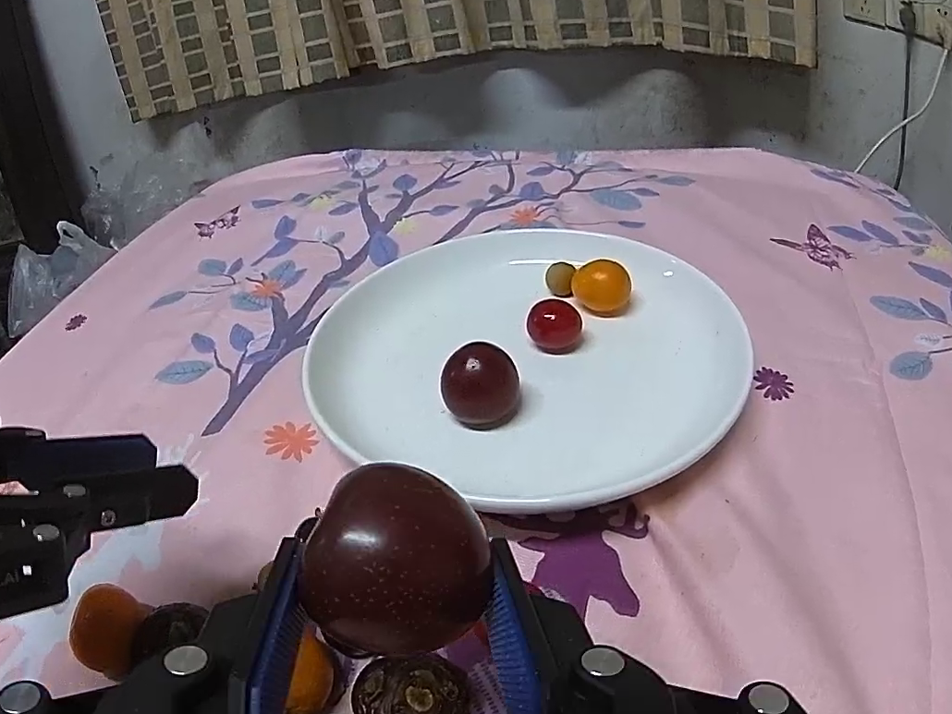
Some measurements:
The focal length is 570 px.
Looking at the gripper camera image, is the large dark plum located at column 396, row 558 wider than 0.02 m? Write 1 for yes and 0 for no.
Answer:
1
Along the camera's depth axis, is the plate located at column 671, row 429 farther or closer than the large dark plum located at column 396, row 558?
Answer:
farther
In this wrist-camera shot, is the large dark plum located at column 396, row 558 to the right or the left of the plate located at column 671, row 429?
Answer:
left
